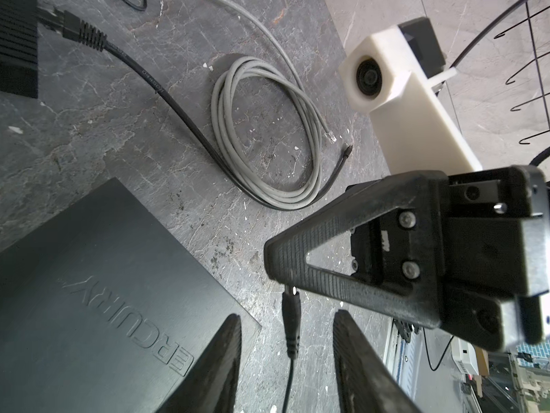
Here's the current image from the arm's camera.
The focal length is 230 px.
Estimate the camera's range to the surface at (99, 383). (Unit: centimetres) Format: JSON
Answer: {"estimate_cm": 13.1}
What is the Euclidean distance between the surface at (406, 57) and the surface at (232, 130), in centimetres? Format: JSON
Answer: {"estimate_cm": 16.3}
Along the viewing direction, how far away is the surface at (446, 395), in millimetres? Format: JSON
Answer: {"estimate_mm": 587}
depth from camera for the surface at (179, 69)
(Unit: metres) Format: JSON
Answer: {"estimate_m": 0.224}
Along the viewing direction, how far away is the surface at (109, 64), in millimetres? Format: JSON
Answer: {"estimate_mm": 182}
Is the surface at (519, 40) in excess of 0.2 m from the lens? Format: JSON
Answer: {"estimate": true}
